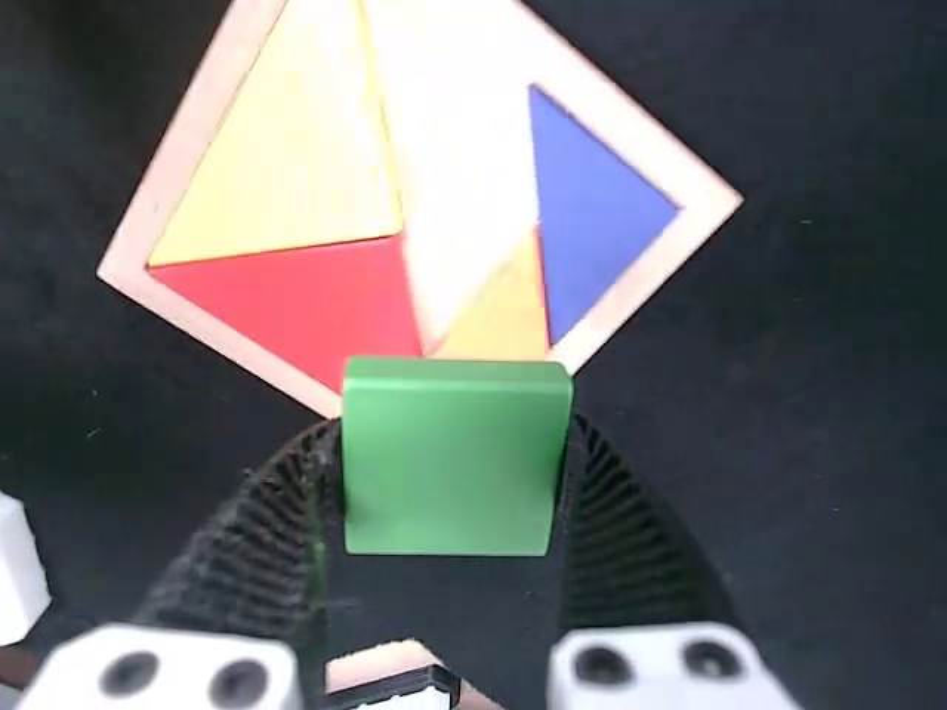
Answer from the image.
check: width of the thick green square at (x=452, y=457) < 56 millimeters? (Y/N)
Y
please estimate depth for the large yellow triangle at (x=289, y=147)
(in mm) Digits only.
165
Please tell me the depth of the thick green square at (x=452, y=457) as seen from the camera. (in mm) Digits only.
119
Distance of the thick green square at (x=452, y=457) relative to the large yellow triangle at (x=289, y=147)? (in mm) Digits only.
92
